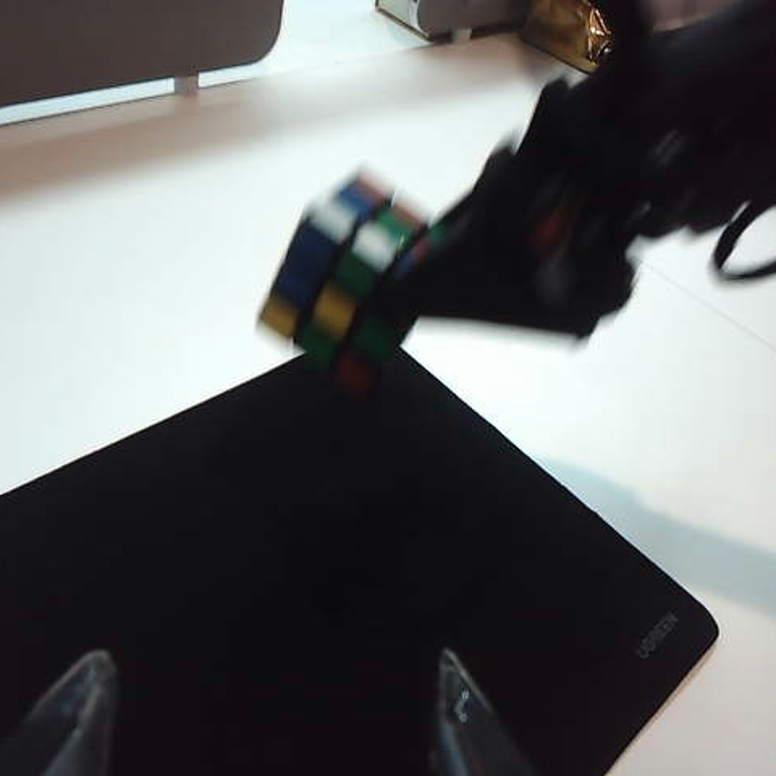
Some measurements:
How far ahead of the fingertips is the cube seen at x=340, y=296, measured along the gripper's pointing direction?
A) 2cm
B) 10cm
C) 20cm
D) 5cm
=> C
Does the direction the gripper faces take it within 5cm of the cube seen at x=340, y=296?
A) Yes
B) No
=> A
